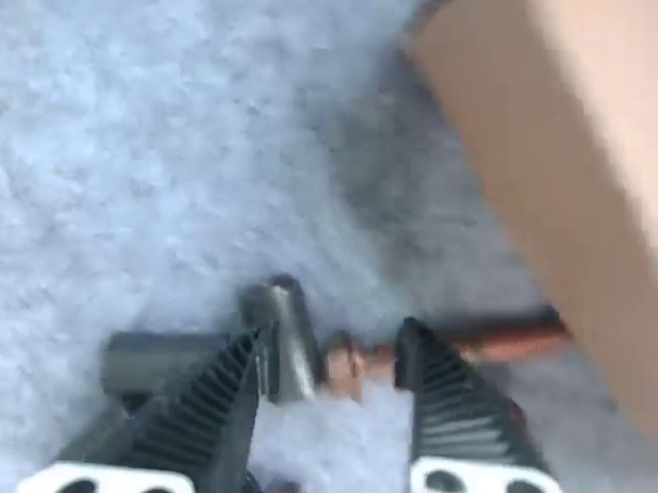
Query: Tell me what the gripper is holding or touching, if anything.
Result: It doesn't appear to be gripping anything, though its fingertips are near some dark and copper-coloured parts and any contact is hard to judge.
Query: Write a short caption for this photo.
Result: A blurry wrist-camera view shows a two-fingered gripper over dark and copper-coloured metal-looking parts on a pale bluish-grey surface, beside a brown box-like object.
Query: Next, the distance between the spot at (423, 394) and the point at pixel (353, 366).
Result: 4.8 centimetres
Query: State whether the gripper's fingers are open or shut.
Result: Open
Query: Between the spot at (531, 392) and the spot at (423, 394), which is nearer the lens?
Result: The spot at (423, 394)
